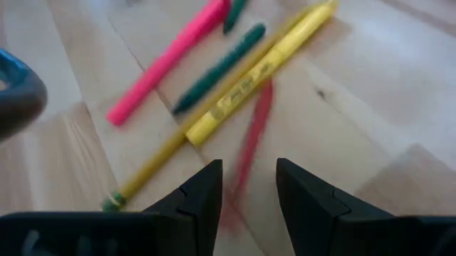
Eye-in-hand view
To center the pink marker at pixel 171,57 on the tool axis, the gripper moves 51 mm to the left and 48 mm up.
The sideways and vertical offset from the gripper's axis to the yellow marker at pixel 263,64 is 10 mm to the right and 45 mm up.
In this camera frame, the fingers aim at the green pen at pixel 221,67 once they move up.
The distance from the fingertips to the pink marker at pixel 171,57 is 99 mm.
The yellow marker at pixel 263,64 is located 67 mm from the end effector's fingertips.
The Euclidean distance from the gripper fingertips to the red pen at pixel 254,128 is 26 mm.
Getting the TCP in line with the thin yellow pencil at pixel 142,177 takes 56 mm to the left and 9 mm down.
